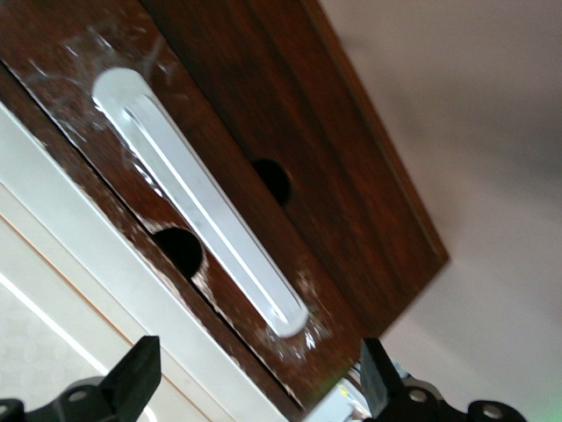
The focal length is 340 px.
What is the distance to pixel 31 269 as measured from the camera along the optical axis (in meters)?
0.201

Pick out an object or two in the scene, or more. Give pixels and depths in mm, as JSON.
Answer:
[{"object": "white bar handle", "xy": [198, 202], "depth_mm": 220}]

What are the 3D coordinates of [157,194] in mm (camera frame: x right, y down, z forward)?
(-80, -13, 216)

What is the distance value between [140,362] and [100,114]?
14.5cm

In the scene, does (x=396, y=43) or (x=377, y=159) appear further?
(x=377, y=159)

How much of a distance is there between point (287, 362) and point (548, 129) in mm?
240

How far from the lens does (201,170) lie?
21.8 centimetres

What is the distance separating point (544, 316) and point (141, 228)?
1.121ft

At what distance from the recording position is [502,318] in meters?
0.351

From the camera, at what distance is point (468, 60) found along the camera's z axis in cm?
20.3

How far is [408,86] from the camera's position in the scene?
25.3cm

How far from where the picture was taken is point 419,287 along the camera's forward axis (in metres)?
0.347

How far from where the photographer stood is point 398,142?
304 millimetres

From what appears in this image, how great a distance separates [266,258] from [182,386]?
4.47 inches

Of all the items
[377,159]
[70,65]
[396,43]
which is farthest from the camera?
[377,159]

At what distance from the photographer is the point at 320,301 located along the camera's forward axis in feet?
0.946

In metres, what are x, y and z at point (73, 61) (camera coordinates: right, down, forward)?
(-0.118, -0.086, 0.189)

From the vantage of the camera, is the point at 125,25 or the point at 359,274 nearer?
the point at 125,25
